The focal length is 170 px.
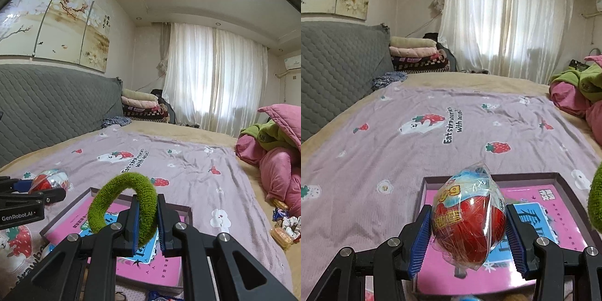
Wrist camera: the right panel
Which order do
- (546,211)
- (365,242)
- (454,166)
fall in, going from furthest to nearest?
(454,166), (546,211), (365,242)

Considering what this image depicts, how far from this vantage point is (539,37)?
6.938ft

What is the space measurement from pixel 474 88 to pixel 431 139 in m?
0.689

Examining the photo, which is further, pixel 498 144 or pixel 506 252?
pixel 498 144

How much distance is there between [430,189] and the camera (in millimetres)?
344

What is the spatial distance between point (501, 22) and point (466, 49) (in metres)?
0.742

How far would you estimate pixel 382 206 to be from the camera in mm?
298

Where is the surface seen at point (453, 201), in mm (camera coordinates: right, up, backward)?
(1, -29, -96)

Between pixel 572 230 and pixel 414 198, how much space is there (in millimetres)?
313

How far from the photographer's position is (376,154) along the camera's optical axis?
0.427m

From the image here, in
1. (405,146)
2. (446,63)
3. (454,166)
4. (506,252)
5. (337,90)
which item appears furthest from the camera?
(446,63)

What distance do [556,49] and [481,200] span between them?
129.29 inches

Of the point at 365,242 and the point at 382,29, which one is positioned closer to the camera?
the point at 365,242

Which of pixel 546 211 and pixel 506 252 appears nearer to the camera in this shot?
pixel 506 252

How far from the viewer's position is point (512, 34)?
2123 millimetres

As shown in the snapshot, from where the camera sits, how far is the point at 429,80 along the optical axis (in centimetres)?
126.7

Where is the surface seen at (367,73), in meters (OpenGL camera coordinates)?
(-0.630, 0.571, -1.074)

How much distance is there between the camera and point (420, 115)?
0.630 m

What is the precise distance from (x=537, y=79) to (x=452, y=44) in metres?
1.559

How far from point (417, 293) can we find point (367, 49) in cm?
144.6

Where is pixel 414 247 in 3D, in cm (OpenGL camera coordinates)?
(-1.9, -4.6, -7.3)

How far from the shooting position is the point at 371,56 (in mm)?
1105

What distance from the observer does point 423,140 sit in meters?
0.496
